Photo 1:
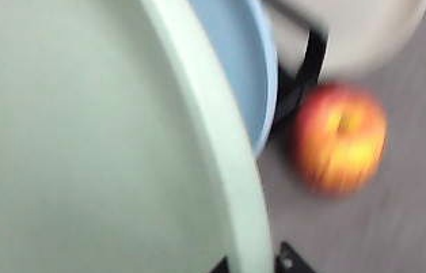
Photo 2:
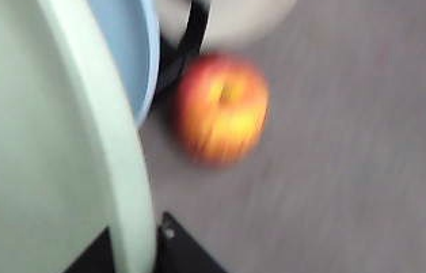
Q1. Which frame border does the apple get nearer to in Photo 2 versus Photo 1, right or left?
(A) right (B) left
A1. (B) left

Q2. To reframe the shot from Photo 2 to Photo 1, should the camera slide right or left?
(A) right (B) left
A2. (B) left

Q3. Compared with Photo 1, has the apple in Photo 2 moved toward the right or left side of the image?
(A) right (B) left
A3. (B) left

